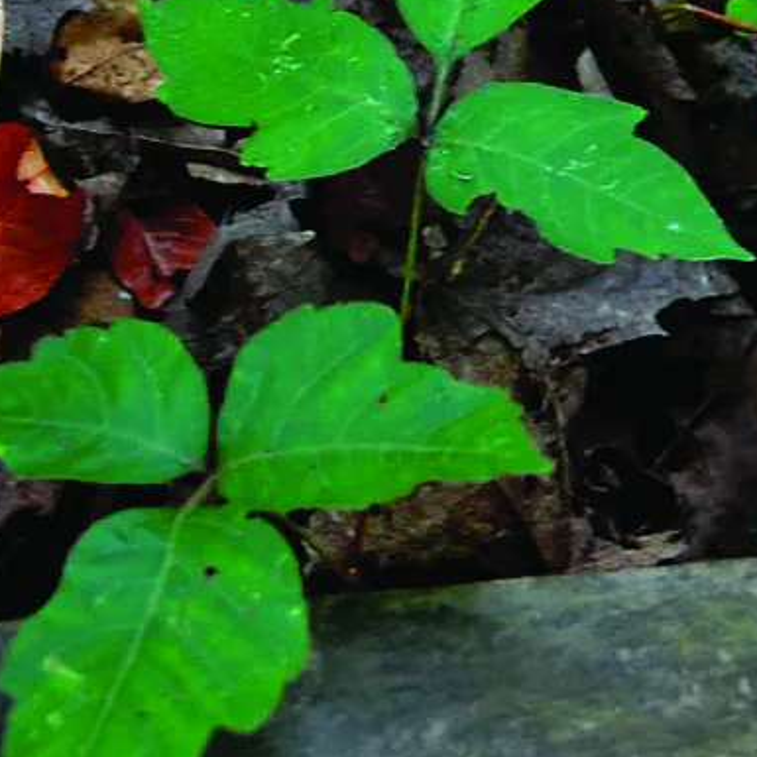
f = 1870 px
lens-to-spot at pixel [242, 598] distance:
30.8cm.
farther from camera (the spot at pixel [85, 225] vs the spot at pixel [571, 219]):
The spot at pixel [85, 225].
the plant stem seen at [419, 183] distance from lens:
36.8cm.
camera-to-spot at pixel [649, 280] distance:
42.1cm.
